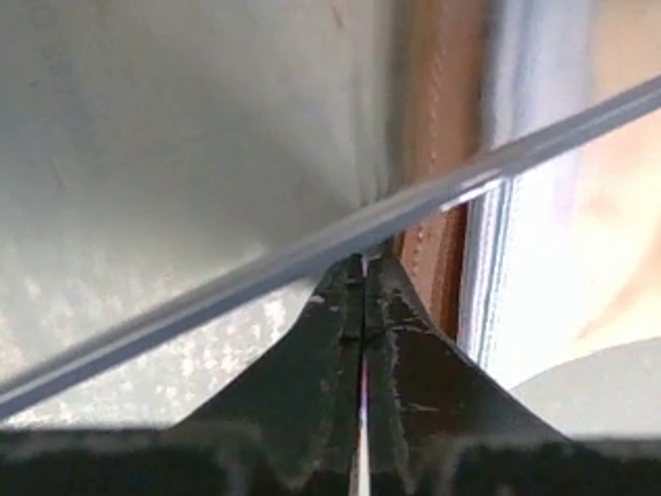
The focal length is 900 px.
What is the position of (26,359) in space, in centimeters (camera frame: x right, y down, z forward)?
(-4.3, 1.5, 13.1)

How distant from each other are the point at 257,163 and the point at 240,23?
2.3 centimetres

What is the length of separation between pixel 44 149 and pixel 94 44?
1.5 centimetres

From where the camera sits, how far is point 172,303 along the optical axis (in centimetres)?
13.7

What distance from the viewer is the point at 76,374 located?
138 mm

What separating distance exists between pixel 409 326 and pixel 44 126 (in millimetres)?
50

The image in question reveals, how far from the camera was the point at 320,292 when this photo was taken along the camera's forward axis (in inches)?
4.89

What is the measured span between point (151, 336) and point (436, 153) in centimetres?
5.2

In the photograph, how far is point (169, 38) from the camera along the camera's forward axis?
10.9 centimetres

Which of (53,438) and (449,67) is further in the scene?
(449,67)

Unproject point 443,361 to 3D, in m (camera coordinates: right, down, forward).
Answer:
(0.012, 0.012, 0.098)

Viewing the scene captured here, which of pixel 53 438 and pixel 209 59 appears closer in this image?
pixel 53 438

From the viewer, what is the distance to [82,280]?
0.127 metres

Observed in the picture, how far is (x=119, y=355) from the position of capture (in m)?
0.140

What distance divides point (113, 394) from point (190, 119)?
5.0 cm

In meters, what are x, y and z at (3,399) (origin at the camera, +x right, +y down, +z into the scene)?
(-0.047, 0.021, 0.135)

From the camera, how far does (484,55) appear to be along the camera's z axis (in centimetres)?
13.2

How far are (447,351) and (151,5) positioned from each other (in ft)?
0.173

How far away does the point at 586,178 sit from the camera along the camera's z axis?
0.149 metres

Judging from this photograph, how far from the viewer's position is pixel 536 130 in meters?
0.143
